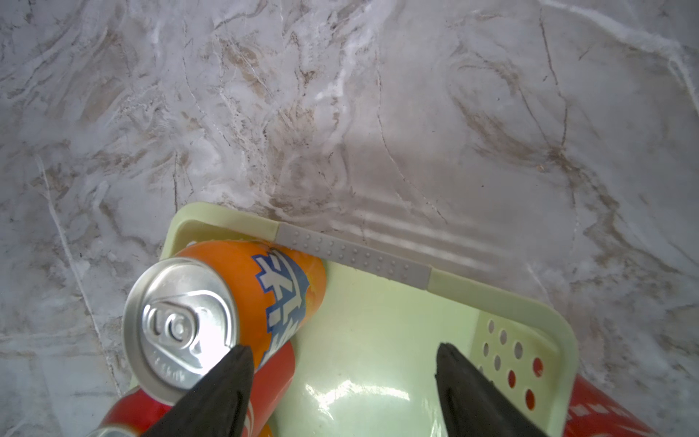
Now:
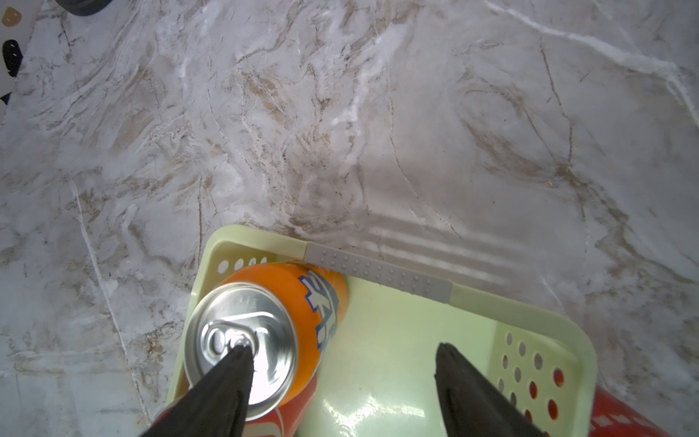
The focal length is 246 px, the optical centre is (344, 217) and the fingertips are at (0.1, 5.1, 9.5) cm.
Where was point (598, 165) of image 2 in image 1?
[592, 149]
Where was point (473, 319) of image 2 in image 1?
[454, 306]
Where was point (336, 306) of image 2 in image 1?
[303, 289]
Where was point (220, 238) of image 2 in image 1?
[185, 216]
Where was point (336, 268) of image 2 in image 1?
[310, 251]
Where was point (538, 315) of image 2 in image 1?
[521, 303]
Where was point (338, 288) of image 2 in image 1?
[313, 272]
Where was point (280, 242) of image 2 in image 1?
[249, 222]
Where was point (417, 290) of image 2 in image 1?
[394, 275]
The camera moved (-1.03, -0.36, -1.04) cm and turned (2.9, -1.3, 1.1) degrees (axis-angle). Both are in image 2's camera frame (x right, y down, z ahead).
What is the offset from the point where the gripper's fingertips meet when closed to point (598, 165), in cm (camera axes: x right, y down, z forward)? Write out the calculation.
Same point in image 1: (592, 149)
Lens distortion: small
With the camera's turn undone = (592, 149) rotated by (-2.9, 1.3, -1.1) degrees = (599, 156)
Disparity in y = 156 - 165 = -9 px, too small to triangulate
Estimated depth: about 18.7 cm
Right of the camera: about 19.4 cm
Down from the camera: about -3.7 cm
Offset = (right, down, depth) - fingertips = (19.4, -3.7, 18.7) - (0.1, 5.1, 9.5) = (19.3, -8.8, 9.2) cm
Between the fingers? no
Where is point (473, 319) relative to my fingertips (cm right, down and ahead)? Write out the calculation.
Same point in image 1: (454, 306)
Lens distortion: small
With the camera's turn undone = (454, 306) rotated by (-2.9, 1.3, -1.1) degrees = (465, 319)
Disparity in x = 465 - 473 = -8 px, too small to triangulate
Estimated depth: about 19.1 cm
Right of the camera: about 10.1 cm
Down from the camera: about 7.4 cm
Offset = (right, down, depth) - fingertips = (10.1, 7.4, 19.1) - (0.1, 5.1, 9.5) = (10.0, 2.3, 9.6) cm
Between the fingers? no
